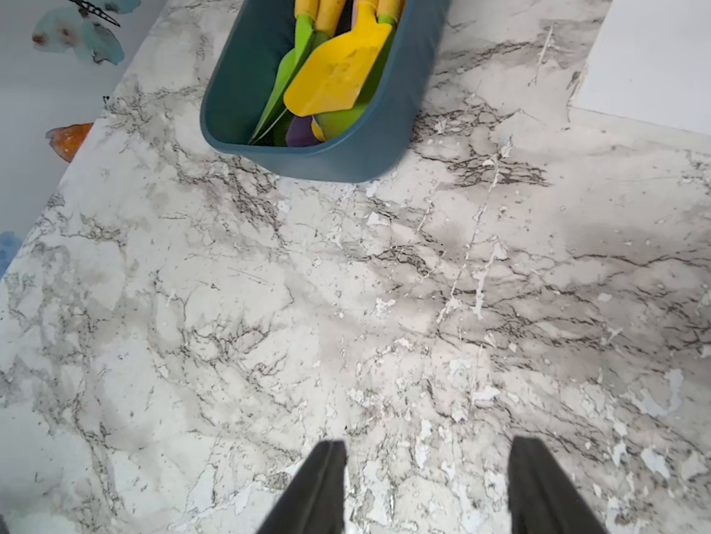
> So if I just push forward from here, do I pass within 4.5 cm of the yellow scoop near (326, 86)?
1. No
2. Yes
1. No
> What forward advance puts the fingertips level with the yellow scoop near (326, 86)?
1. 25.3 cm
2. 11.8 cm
1. 25.3 cm
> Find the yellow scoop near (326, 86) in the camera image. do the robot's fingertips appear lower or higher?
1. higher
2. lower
2. lower
